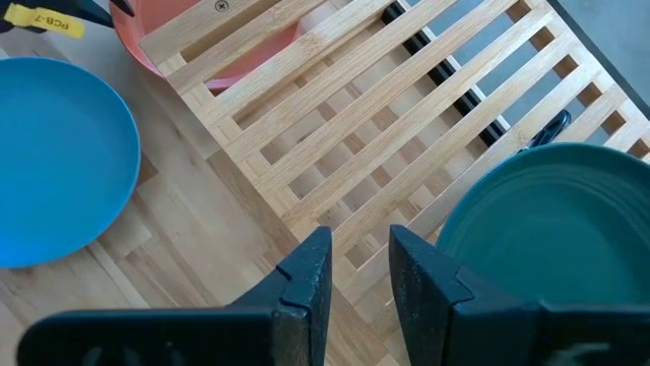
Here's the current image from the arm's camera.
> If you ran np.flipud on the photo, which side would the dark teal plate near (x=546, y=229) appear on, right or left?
Right
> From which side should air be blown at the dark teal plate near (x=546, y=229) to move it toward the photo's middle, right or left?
Right
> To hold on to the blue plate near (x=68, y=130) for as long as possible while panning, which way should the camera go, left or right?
Left
